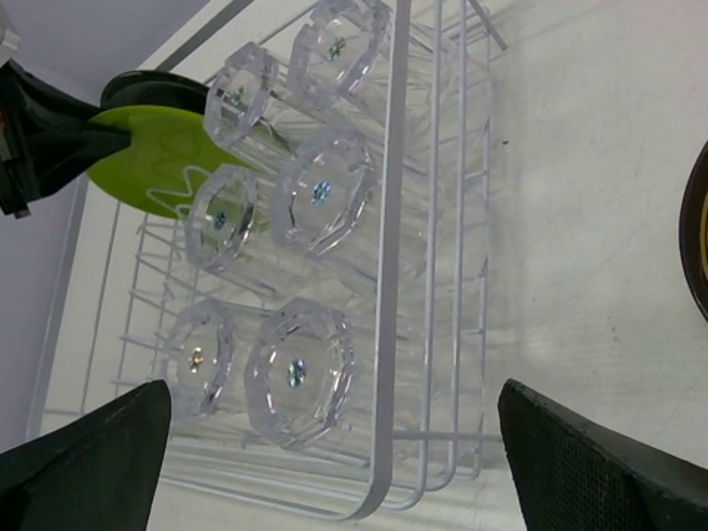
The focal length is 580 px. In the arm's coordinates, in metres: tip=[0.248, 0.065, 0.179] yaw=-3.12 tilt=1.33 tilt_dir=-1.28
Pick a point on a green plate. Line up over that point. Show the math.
Green plate: at (155, 174)
Spot straight below the gripper: (608, 423)
Gap right in the picture ≈ -0.267 m
Gap up in the picture ≈ 0.202 m
Picture right, in the arm's axes = (cos(yaw), sin(yaw)) = (cos(-3.12), sin(-3.12)) = (-1.000, -0.022)
Picture up, in the arm's axes = (-sin(yaw), cos(yaw)) = (0.022, -1.000)
Move = gap right · picture right + gap up · picture up = -0.267 · (-1.000, -0.022) + 0.202 · (0.022, -1.000) = (0.271, -0.196) m
New position = tip + move = (0.248, 0.065) + (0.271, -0.196) = (0.519, -0.131) m
Distance to move = √(0.271² + (-0.196)²) = 0.334 m
Lined up before the move (within 0.02 m)? 0.334 ≥ 0.02, so no
